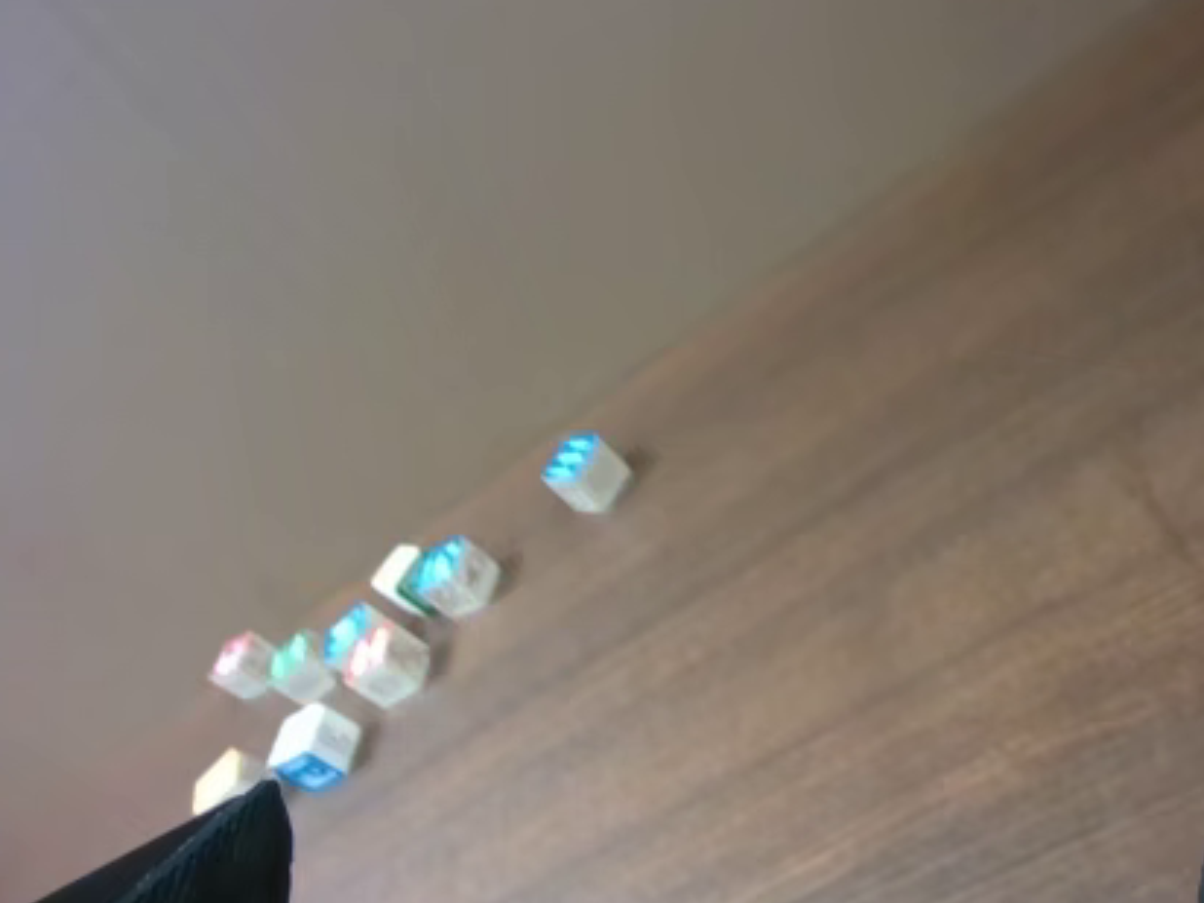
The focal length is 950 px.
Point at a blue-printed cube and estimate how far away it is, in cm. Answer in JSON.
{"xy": [585, 474], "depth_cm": 50.8}
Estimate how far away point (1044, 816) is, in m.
0.261
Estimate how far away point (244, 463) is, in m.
0.612
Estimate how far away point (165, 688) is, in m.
0.712
